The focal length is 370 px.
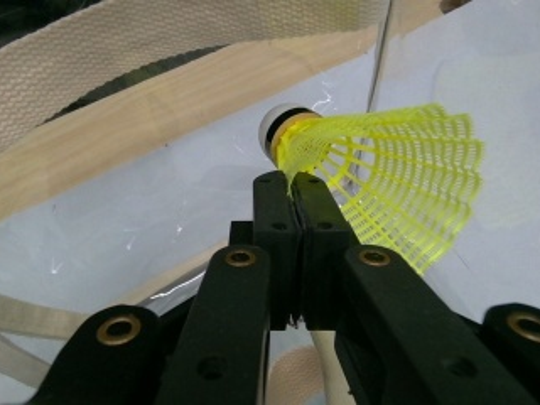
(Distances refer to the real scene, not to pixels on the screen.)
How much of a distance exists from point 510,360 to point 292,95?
0.273m

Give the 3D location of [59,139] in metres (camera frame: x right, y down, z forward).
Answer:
(-0.175, -0.053, 0.299)

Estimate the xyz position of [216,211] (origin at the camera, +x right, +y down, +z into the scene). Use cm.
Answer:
(-3.8, 0.7, 25.8)

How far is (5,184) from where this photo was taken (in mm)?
276

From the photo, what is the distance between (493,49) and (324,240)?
0.343 m

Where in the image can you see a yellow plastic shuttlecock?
(385, 172)

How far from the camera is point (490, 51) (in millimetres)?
329

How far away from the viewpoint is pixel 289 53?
1.177 ft

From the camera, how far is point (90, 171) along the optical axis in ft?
0.929

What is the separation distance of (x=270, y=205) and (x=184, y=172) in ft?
0.624

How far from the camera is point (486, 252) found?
24.0 centimetres

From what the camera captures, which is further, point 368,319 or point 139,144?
point 139,144

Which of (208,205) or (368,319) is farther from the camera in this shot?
(208,205)

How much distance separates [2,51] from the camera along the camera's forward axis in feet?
0.363

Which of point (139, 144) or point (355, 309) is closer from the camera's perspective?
point (355, 309)

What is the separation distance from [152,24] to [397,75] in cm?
24.5

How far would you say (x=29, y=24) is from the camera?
54.64 inches

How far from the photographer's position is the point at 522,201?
0.846ft
